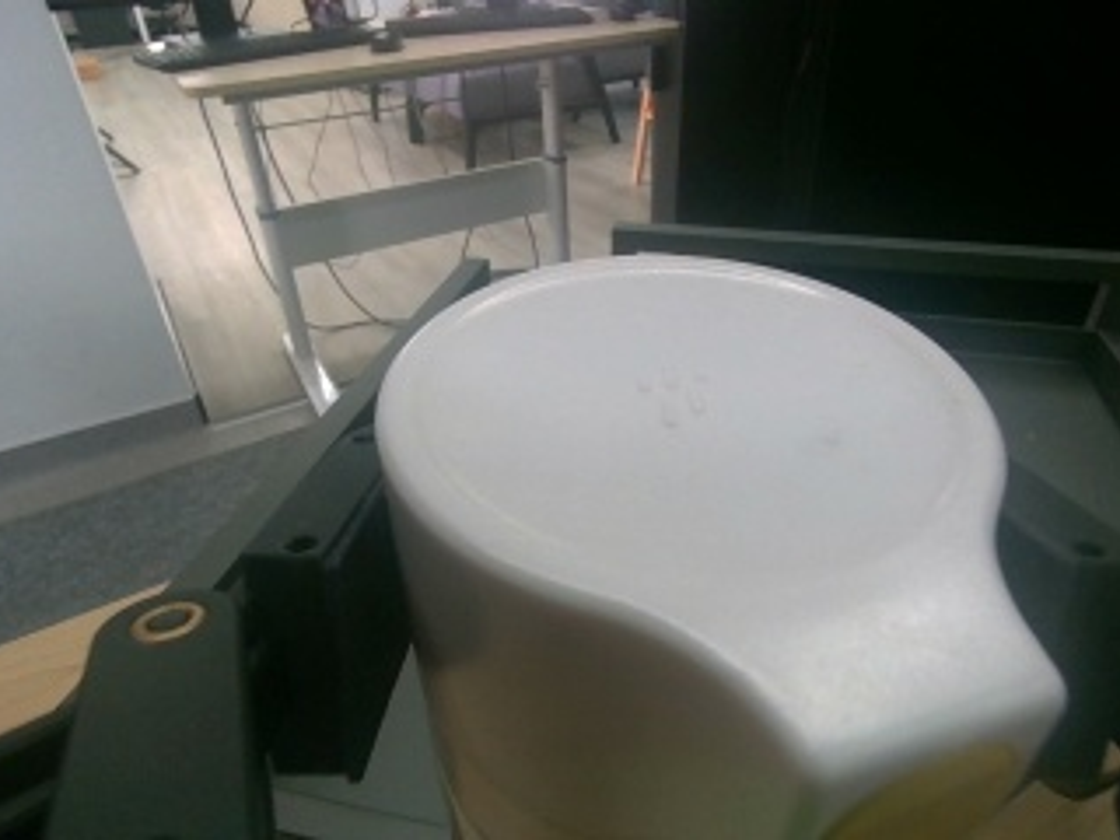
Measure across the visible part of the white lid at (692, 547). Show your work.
Real size ~ 5.2 cm
Endpoints: (400, 547), (995, 547)
Size in pixels = 995 - 400 = 595 px
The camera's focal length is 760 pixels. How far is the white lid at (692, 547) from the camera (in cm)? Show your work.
Depth = focal length * real size / size in pixels = 760 * 5.2 / 595 = 6.6 cm
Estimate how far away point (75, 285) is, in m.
1.565
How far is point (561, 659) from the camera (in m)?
0.062
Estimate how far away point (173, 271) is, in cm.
260.9
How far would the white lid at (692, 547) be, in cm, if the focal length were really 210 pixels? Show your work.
Depth = focal length * real size / size in pixels = 210 * 5.2 / 595 = 1.8 cm
